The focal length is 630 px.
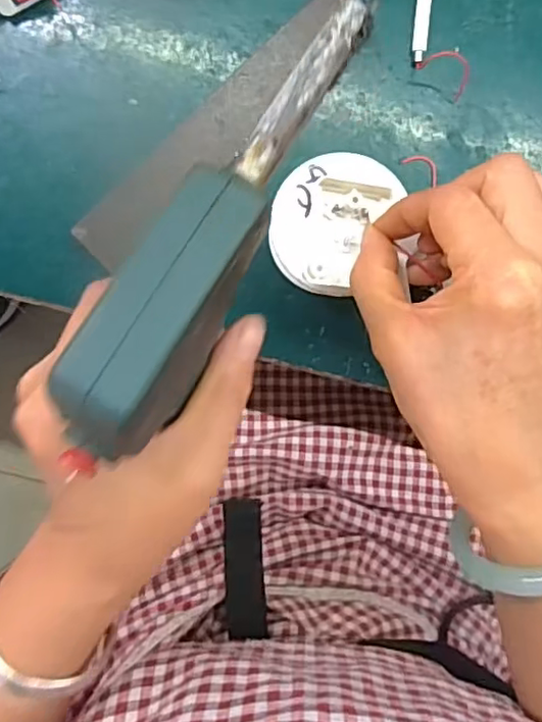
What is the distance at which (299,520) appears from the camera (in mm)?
481

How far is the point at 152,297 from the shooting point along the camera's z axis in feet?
0.577

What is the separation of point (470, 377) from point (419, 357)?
0.071 feet

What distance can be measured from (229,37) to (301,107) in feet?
0.575

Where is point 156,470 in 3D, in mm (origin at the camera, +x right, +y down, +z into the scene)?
(-39, 36, 228)

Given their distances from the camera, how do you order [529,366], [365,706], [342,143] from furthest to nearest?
[342,143] → [365,706] → [529,366]

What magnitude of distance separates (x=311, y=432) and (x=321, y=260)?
0.207 metres

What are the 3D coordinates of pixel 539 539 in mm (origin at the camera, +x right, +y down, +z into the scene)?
(98, 63, 243)

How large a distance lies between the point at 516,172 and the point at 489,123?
0.456 feet

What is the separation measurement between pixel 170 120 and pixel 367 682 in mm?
291

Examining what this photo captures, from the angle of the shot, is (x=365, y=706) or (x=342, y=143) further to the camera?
(x=342, y=143)

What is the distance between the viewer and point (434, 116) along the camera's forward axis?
345 mm

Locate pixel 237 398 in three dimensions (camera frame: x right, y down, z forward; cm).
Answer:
(-1.2, 1.2, 24.2)

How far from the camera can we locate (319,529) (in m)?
0.477

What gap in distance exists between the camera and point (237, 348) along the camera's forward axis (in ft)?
0.796

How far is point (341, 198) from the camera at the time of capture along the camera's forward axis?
0.278 metres

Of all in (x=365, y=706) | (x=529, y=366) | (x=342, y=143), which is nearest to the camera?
(x=529, y=366)

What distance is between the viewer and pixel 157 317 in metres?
0.175

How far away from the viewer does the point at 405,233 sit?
25.8 centimetres

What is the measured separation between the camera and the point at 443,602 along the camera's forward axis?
1.525 feet

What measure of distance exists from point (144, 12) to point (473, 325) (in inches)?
10.31
